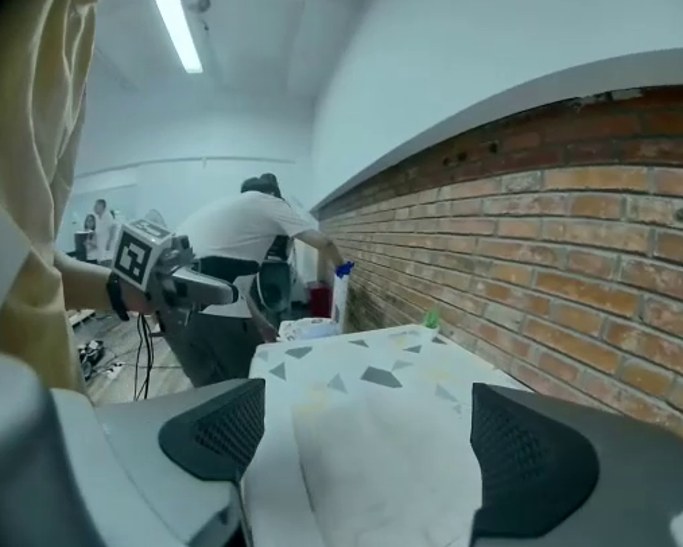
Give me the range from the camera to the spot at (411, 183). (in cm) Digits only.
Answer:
81.9
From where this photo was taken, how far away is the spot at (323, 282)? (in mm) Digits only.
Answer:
2434
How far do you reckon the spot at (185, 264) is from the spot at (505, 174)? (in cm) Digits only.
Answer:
71.0
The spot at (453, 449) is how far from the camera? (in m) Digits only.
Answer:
0.237
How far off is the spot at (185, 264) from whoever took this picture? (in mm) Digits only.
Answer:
246
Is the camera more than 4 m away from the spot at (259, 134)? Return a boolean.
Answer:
False
